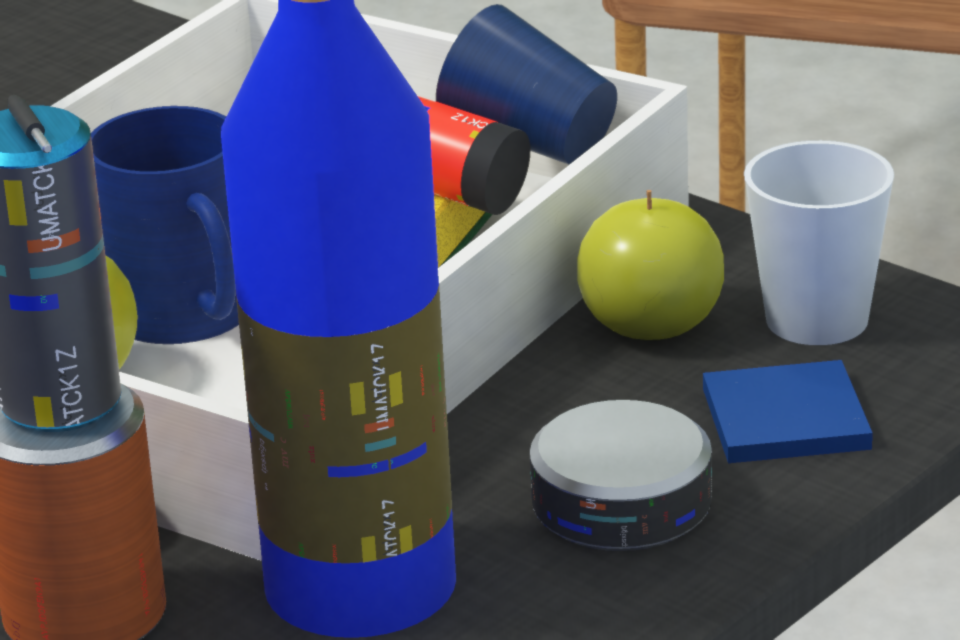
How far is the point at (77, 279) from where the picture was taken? Approximately 4.2 feet.
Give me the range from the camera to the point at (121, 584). That's 4.4 feet.
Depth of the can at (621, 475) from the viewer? Close to 4.6 feet.
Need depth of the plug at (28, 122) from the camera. Approximately 4.1 feet.
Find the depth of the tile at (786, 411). 4.9 feet, roughly.
